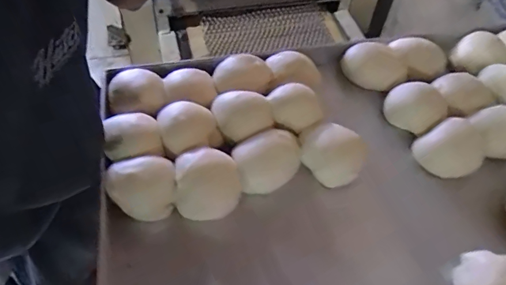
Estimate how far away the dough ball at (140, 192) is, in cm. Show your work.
Endpoints: (104, 186), (175, 186)
Actual size: about 8.2 cm
Size in the image = 175 - 104 = 71 px
Focal length: about 410 px
Distance from the camera = focal length * actual size / size in the image = 410 * 8.2 / 71 = 47.4 cm
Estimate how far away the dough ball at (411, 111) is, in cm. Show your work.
Endpoints: (383, 109), (448, 109)
Actual size: about 9.3 cm
Size in the image = 448 - 383 = 65 px
Distance from the camera = focal length * actual size / size in the image = 410 * 9.3 / 65 = 58.7 cm
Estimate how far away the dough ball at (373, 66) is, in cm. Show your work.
Endpoints: (340, 66), (406, 66)
Actual size: about 10.3 cm
Size in the image = 406 - 340 = 66 px
Distance from the camera = focal length * actual size / size in the image = 410 * 10.3 / 66 = 64.0 cm
